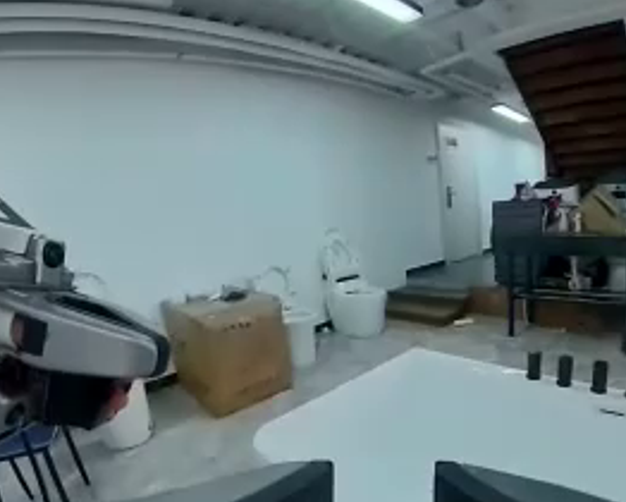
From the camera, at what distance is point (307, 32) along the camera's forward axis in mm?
3265

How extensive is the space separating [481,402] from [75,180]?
2.757 meters

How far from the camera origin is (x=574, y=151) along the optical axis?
3.896m

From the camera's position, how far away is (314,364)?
9.222ft

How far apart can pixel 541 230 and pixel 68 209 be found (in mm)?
3790

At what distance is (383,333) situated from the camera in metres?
3.292

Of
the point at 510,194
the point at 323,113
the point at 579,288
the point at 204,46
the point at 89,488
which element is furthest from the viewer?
the point at 510,194

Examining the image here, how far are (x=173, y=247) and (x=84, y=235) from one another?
0.644 m

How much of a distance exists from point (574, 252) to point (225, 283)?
2754 millimetres

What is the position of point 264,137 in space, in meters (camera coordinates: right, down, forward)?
(-0.451, -1.016, 3.264)

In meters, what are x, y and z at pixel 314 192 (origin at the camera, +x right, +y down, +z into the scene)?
(0.005, -0.578, 3.594)

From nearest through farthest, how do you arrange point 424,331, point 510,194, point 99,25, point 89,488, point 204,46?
point 89,488 → point 99,25 → point 204,46 → point 424,331 → point 510,194

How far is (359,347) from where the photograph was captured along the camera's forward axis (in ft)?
9.872

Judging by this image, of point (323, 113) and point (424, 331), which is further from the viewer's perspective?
point (323, 113)

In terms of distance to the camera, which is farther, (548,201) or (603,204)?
(548,201)

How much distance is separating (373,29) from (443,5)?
72.6 cm

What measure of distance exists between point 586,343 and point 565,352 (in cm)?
27.6

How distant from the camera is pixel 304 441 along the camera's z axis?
3.006 ft

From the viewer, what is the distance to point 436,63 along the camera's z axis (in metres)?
3.445

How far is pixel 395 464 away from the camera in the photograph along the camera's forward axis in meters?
0.814

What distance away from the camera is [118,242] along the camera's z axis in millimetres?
2557

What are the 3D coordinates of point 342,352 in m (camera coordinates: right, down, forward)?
(0.237, 0.854, 2.967)

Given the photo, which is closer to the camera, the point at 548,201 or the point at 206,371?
the point at 206,371
